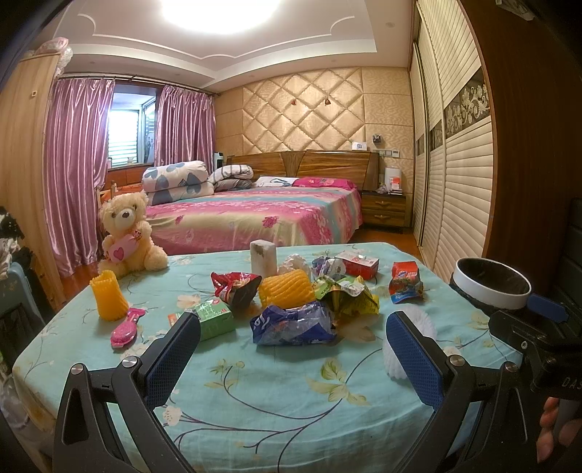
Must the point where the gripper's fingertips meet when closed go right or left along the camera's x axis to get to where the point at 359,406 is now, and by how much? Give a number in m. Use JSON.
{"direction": "right", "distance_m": 0.063}

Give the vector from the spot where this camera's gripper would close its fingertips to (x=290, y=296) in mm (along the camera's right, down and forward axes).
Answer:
(-6, 35, 187)

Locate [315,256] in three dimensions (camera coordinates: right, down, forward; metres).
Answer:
(0.050, 0.023, 0.553)

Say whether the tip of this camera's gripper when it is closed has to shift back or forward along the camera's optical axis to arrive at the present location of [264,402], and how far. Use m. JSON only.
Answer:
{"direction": "forward", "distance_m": 0.056}

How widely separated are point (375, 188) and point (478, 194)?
5.987ft

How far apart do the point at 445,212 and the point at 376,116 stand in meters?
1.77

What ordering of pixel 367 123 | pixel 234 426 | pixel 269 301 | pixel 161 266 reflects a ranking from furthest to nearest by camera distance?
1. pixel 367 123
2. pixel 161 266
3. pixel 269 301
4. pixel 234 426

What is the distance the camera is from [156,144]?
2.17 meters

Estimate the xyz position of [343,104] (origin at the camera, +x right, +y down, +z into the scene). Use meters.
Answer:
(0.586, -1.734, 2.315)

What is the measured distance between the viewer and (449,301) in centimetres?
32.8

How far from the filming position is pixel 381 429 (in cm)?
14.4

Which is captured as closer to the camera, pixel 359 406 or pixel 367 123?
pixel 359 406

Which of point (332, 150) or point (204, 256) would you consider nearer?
point (204, 256)

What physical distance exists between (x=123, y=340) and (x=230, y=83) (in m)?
3.42

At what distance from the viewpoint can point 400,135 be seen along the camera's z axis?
2.21 meters

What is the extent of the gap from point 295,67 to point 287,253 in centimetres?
277.6

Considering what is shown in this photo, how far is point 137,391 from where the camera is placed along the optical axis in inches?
1.86

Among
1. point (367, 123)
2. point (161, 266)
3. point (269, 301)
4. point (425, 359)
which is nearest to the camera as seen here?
point (425, 359)

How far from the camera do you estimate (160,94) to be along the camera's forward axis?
6.646 ft

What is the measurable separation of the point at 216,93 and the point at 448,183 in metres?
3.40

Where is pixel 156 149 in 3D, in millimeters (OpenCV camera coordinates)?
(-1664, -1180, 2180)

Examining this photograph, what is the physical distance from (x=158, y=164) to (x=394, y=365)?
2.90m

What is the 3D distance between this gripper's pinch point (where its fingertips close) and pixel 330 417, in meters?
0.14

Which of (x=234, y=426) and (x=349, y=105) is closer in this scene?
(x=234, y=426)

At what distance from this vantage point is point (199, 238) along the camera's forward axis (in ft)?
3.22

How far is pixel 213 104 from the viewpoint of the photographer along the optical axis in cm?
284.7

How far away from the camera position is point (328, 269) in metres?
0.42
